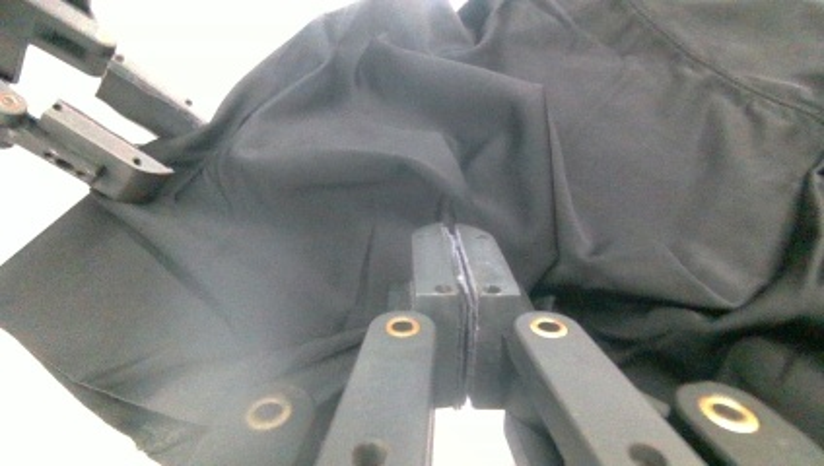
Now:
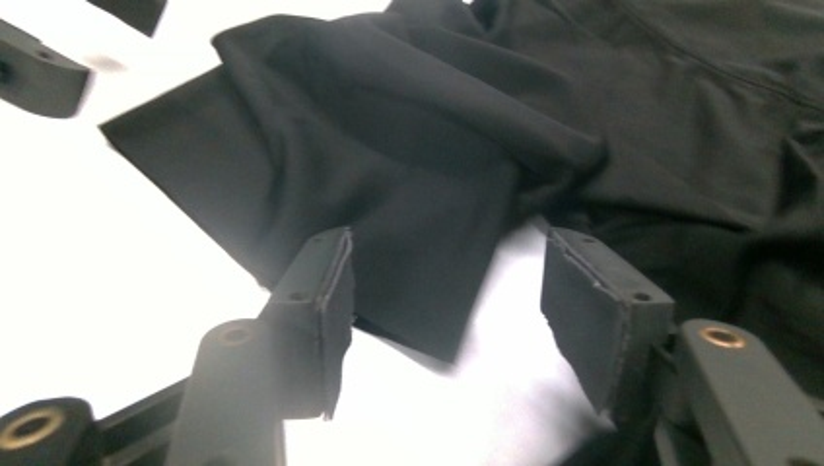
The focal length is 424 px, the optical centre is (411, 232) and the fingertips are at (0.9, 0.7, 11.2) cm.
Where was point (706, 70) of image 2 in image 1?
[723, 85]
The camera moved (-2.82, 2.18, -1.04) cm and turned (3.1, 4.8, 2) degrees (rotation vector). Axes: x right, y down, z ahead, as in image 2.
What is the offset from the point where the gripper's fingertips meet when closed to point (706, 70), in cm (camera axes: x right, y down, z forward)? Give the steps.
Same point in image 1: (723, 85)
Lens distortion: small
With the camera's turn undone = (723, 85) rotated by (-3.1, -4.8, -2) degrees = (662, 108)
Parallax in x = 662 - 706 = -44 px
Pixels from centre = 662 - 411 = 251 px
Depth = (focal length * move right - pixels from centre * move ahead) / parallax = (424 * (-2.82) - 251 * (-1.04)) / (-44) = (-1195.68 - (-261.04)) / (-44) = -934.64 / (-44) = 21.2 cm
Right of the camera ~ 14.9 cm
Down from the camera ~ -8.2 cm
From the fingertips = (right, down, depth) - fingertips = (14.9, -8.2, 21.2) - (0.9, 0.7, 11.2) = (14.0, -8.9, 10.0) cm
Between the fingers? no
